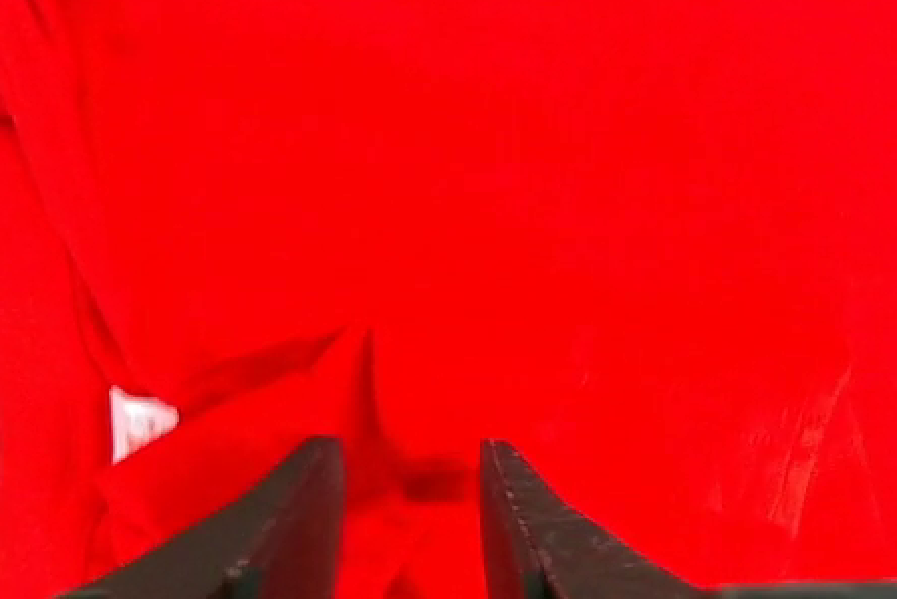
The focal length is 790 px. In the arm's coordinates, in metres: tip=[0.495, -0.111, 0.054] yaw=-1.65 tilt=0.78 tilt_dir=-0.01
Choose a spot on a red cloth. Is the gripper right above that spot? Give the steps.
Red cloth: at (684, 206)
Going straight down, the gripper lands at: (417, 429)
Gap right in the picture ≈ 0.057 m
Gap up in the picture ≈ 0.048 m
Picture right, in the arm's axes = (cos(yaw), sin(yaw)) = (cos(-1.65), sin(-1.65)) = (-0.079, -0.997)
Picture up, in the arm's axes = (-sin(yaw), cos(yaw)) = (0.997, -0.079)
Move = gap right × picture right + gap up × picture up = 0.057 × (-0.079, -0.997) + 0.048 × (0.997, -0.079) = (0.043, -0.061) m
Goal = tip + move = (0.495, -0.111) + (0.043, -0.061) = (0.538, -0.172) m
Distance to move = √(0.043² + (-0.061)²) = 0.075 m
Lined up (within 0.02 m)? 0.075 ≥ 0.02, so no
